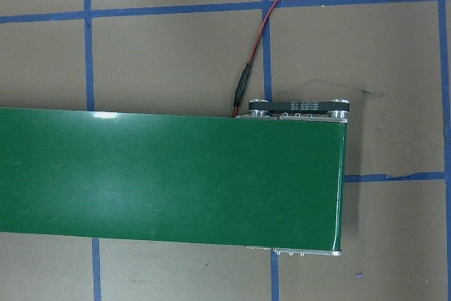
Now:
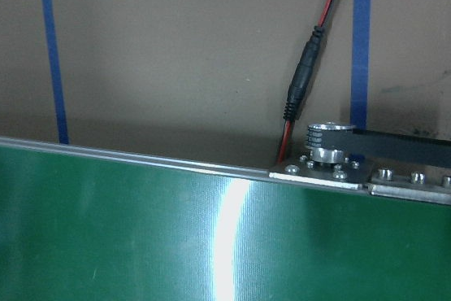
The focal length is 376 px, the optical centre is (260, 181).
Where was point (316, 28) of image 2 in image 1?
[247, 64]
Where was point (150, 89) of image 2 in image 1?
[156, 92]
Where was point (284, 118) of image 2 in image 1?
[234, 105]
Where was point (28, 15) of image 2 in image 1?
[72, 49]
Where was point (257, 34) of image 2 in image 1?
[218, 66]
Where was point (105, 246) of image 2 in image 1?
[145, 162]
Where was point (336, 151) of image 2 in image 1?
[262, 111]
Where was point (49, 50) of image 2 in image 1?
[87, 70]
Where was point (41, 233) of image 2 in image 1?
[100, 161]
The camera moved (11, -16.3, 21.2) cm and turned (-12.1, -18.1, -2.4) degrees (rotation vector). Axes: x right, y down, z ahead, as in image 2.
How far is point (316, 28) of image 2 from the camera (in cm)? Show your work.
Match in image 1: (247, 64)
Lens distortion: small
Without the rotation = (247, 64) rotated by (12.1, 18.1, 2.4) degrees = (382, -37)
Parallax in x = 382 - 316 = 66 px
Pixels from centre = 382 - 260 = 122 px
Depth = (focal length * move right - pixels from centre * move ahead) / parallax = (376 * 11 - 122 * 21.2) / 66 = (4136 - 2586.4) / 66 = 1549.6 / 66 = 23.5 cm
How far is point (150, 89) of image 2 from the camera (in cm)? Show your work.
Match in image 1: (156, 92)
Lens distortion: small
Without the rotation = (156, 92) rotated by (12.1, 18.1, 2.4) degrees = (280, 5)
Parallax in x = 280 - 150 = 130 px
Pixels from centre = 280 - 260 = 20 px
Depth = (focal length * move right - pixels from centre * move ahead) / parallax = (376 * 11 - 20 * 21.2) / 130 = (4136 - 424) / 130 = 3712 / 130 = 28.6 cm
